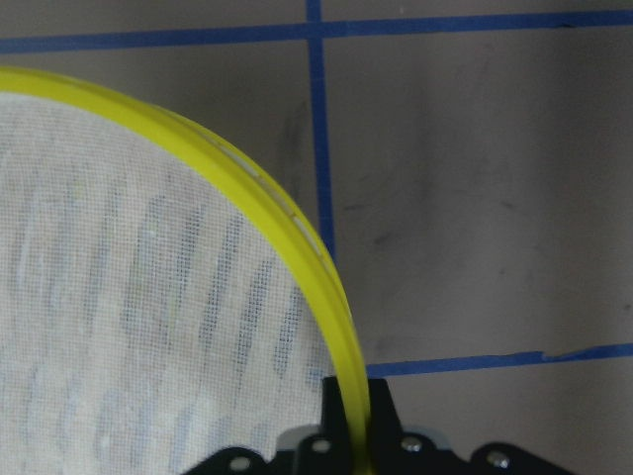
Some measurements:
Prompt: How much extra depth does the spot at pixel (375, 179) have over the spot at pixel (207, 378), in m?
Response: 0.153

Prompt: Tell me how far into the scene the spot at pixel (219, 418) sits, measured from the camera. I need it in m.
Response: 0.164

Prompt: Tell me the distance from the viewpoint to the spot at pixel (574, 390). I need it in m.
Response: 0.343

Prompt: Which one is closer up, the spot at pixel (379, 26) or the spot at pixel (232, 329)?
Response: spot at pixel (232, 329)

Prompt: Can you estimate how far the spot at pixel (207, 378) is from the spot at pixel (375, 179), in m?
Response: 0.193

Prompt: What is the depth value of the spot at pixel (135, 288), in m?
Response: 0.159

